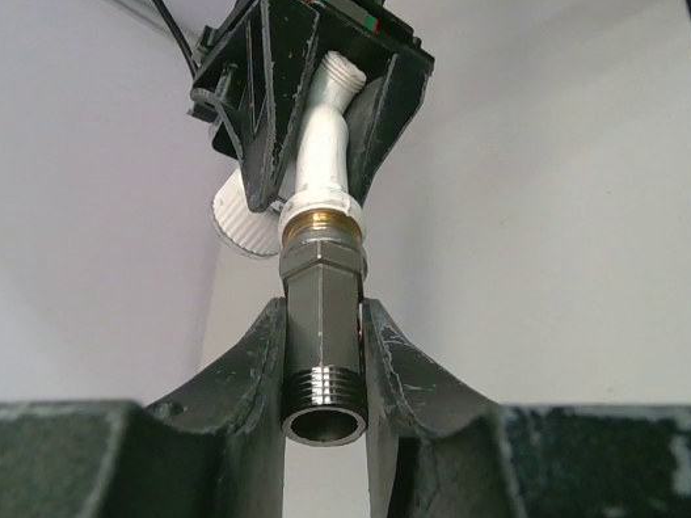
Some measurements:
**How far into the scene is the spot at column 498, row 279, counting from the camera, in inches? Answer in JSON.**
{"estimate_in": 18.0}

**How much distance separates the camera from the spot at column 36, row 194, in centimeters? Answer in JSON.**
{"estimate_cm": 69.7}

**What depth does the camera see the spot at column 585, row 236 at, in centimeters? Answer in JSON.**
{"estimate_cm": 41.3}

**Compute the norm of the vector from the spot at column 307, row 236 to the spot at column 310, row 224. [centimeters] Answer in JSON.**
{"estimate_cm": 0.5}

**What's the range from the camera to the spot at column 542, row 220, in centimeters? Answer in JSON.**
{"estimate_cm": 44.4}

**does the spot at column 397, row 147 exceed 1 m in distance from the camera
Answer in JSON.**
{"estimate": false}

